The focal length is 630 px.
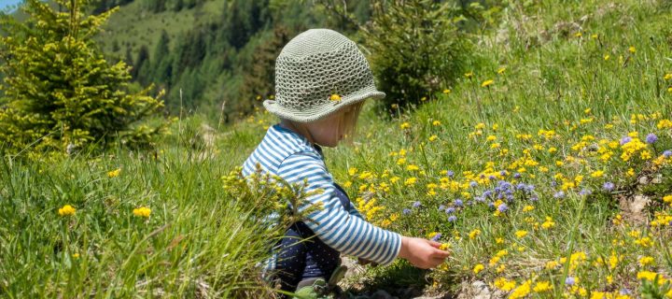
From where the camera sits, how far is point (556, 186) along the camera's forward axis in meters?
3.62

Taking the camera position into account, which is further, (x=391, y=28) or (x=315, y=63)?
(x=391, y=28)

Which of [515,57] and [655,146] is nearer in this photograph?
[655,146]

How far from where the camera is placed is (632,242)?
2.88 metres

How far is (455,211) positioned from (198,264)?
5.55ft

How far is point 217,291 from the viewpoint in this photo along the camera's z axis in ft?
8.47

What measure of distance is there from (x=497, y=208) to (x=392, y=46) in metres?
4.87

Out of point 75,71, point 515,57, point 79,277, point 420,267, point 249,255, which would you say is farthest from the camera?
point 75,71

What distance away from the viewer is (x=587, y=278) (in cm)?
266

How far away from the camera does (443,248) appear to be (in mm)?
3248

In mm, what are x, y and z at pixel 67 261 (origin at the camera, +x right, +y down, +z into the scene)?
(-1043, 434, 2441)

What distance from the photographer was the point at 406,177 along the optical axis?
14.7 feet

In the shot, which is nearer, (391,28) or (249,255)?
(249,255)

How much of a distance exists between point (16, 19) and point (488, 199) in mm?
8455

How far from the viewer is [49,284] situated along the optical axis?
7.72 feet

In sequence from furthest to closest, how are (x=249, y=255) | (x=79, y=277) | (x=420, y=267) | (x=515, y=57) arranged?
(x=515, y=57)
(x=420, y=267)
(x=249, y=255)
(x=79, y=277)

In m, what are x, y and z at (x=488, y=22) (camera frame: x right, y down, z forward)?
(2.35, -1.94, 9.66)

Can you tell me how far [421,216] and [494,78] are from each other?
337cm

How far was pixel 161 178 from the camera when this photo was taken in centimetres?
365

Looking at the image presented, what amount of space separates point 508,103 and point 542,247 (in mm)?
2583

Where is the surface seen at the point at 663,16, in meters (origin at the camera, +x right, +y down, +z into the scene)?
(3.39, -1.38, 6.51)

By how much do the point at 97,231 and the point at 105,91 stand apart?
22.3 feet

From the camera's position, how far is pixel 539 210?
3479mm
